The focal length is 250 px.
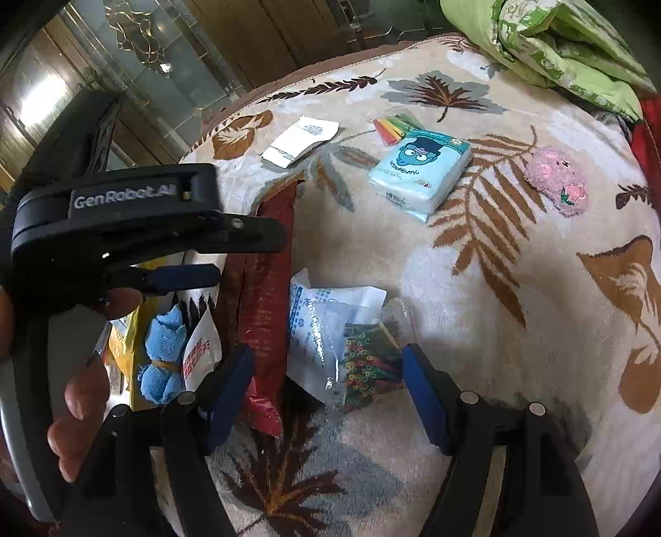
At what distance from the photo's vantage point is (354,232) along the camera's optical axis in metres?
0.177

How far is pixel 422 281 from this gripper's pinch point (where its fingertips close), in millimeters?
68

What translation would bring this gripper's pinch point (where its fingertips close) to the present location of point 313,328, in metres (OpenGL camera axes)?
(-0.009, 0.011, -0.004)

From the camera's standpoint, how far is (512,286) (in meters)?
0.123

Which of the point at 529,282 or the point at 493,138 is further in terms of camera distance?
the point at 493,138

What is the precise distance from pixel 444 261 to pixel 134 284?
0.196 m

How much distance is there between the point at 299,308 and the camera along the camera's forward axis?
140mm

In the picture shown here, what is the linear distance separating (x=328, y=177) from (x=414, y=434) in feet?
0.667

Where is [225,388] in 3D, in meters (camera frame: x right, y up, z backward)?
(-0.037, -0.039, -0.080)

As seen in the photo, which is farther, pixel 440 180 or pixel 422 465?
pixel 440 180

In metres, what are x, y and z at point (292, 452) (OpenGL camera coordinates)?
(-0.021, -0.102, -0.125)

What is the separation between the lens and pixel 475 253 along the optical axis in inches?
5.50

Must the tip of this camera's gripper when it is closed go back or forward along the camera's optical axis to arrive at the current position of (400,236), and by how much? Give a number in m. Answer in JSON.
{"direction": "forward", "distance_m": 0.034}

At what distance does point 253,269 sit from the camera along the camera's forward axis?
149 millimetres

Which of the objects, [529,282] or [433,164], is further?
[433,164]

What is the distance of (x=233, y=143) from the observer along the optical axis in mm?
307

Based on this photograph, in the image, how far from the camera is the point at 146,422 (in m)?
0.060

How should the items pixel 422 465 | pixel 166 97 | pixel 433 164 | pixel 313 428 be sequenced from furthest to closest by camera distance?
pixel 166 97, pixel 433 164, pixel 313 428, pixel 422 465

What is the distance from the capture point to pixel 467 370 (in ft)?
0.379

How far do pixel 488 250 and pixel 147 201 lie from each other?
17.4 cm

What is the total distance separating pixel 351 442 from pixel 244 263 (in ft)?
0.414

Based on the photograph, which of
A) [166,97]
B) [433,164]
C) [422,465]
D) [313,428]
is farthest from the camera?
[166,97]

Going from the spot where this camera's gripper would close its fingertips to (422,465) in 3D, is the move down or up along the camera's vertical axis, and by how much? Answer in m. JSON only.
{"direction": "down", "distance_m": 0.059}

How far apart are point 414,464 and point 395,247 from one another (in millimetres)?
132

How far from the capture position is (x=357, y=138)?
0.227m

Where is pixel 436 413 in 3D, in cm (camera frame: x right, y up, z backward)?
(3.7, -4.5, -7.3)

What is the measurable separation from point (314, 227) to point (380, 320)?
9.6 cm
